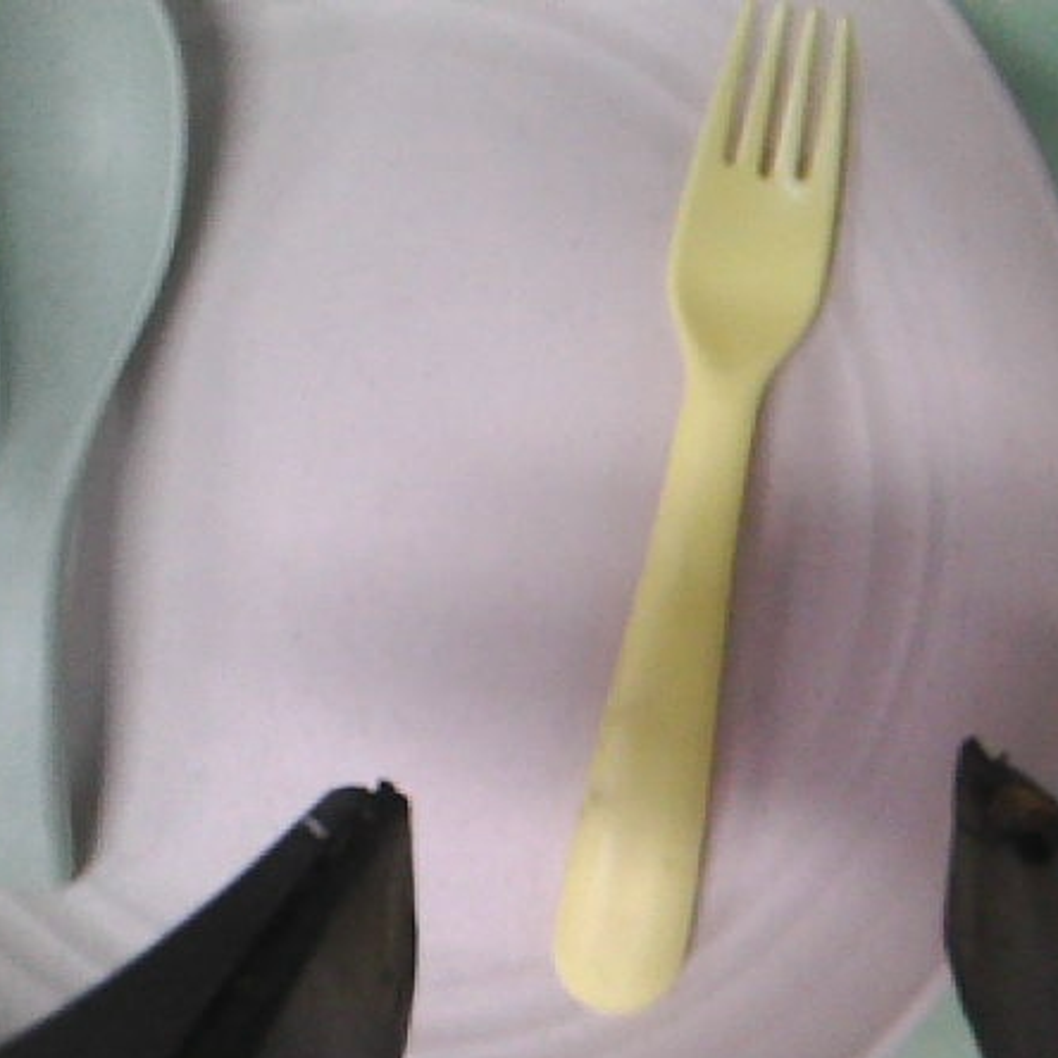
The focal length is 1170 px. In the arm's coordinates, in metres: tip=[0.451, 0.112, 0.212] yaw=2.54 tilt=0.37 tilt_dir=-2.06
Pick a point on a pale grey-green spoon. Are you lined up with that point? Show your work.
Pale grey-green spoon: pixel (75, 120)
Going straight down, the gripper lands at: (697, 740)
Offset right in the picture ≈ -0.103 m
Offset up in the picture ≈ 0.106 m
Picture right, in the arm's axes = (cos(yaw), sin(yaw)) = (cos(2.54), sin(2.54)) = (-0.824, 0.566)
Picture up, in the arm's axes = (-sin(yaw), cos(yaw)) = (-0.566, -0.824)
Move = offset right * picture right + offset up * picture up = -0.103 * (-0.824, 0.566) + 0.106 * (-0.566, -0.824) = (0.025, -0.146) m
Target = tip + move = (0.451, 0.112) + (0.025, -0.146) = (0.476, -0.034) m
Length of the move = sqrt(0.025^2 + (-0.146)^2) = 0.148 m
Lined up (within 0.02 m)? 0.148 >= 0.02, so no
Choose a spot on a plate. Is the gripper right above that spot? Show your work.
Plate: pixel (377, 465)
Going straight down, the gripper lands at: (697, 740)
Offset right in the picture ≈ -0.054 m
Offset up in the picture ≈ 0.048 m
Picture right, in the arm's axes = (cos(yaw), sin(yaw)) = (cos(2.54), sin(2.54)) = (-0.824, 0.566)
Picture up, in the arm's axes = (-sin(yaw), cos(yaw)) = (-0.566, -0.824)
Move = offset right * picture right + offset up * picture up = -0.054 * (-0.824, 0.566) + 0.048 * (-0.566, -0.824) = (0.017, -0.070) m
Target = tip + move = (0.451, 0.112) + (0.017, -0.070) = (0.468, 0.042) m
Length of the move = sqrt(0.017^2 + (-0.070)^2) = 0.072 m
Lined up (within 0.02 m)? 0.072 >= 0.02, so no
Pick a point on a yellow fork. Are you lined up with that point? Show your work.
Yellow fork: pixel (751, 244)
Going straight down, the gripper lands at: (697, 740)
Offset right in the picture ≈ 0.010 m
Offset up in the picture ≈ 0.082 m
Picture right, in the arm's axes = (cos(yaw), sin(yaw)) = (cos(2.54), sin(2.54)) = (-0.824, 0.566)
Picture up, in the arm's axes = (-sin(yaw), cos(yaw)) = (-0.566, -0.824)
Move = offset right * picture right + offset up * picture up = 0.010 * (-0.824, 0.566) + 0.082 * (-0.566, -0.824) = (-0.055, -0.062) m
Target = tip + move = (0.451, 0.112) + (-0.055, -0.062) = (0.396, 0.050) m
Length of the move = sqrt((-0.055)^2 + (-0.062)^2) = 0.083 m
Lined up (within 0.02 m)? 0.083 >= 0.02, so no
